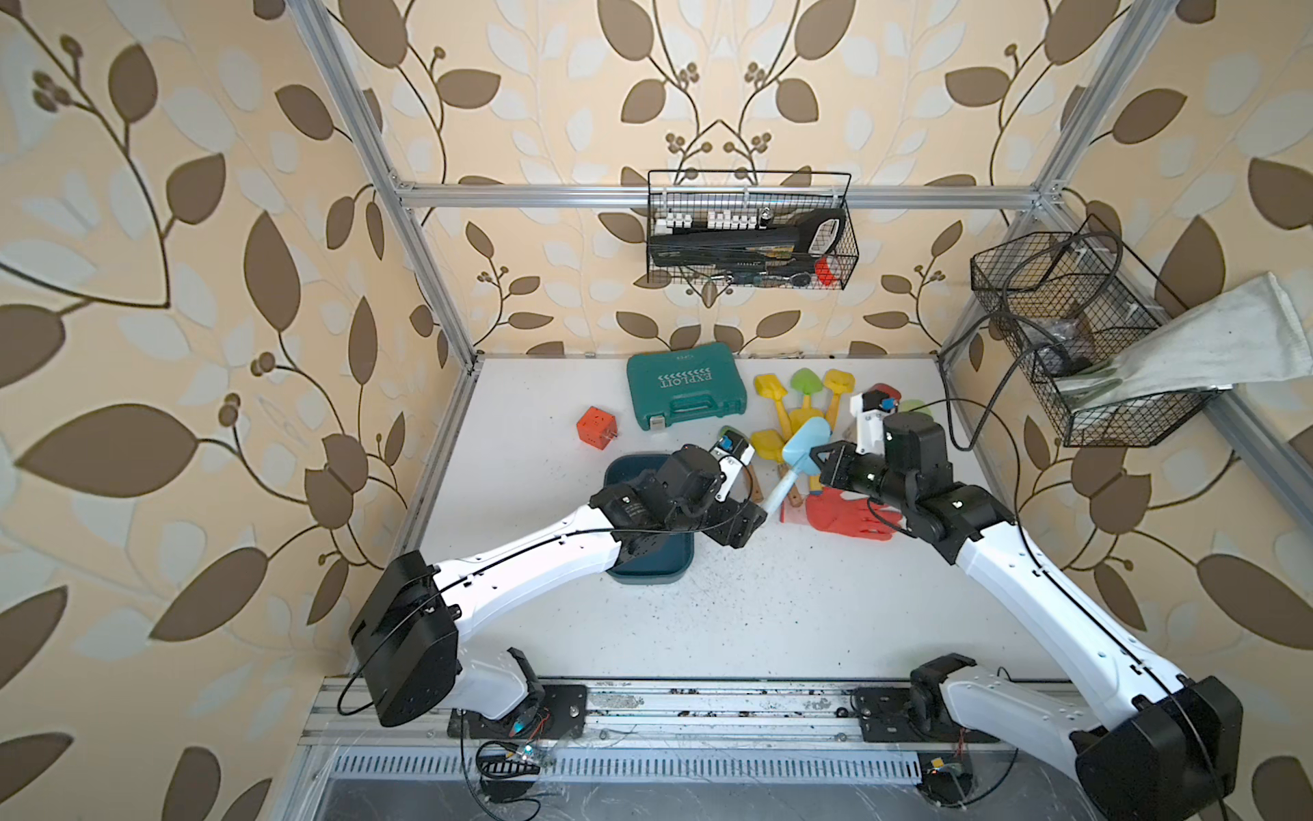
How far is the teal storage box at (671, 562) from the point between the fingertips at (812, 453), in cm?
29.2
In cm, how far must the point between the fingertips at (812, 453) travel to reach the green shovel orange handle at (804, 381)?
40.7
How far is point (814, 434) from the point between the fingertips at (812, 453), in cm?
3.3
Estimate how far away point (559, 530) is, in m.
0.52
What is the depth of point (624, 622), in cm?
84.8
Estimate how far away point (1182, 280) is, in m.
0.69
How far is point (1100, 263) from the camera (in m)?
0.78
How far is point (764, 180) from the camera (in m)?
0.93
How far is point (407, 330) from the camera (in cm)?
103.9
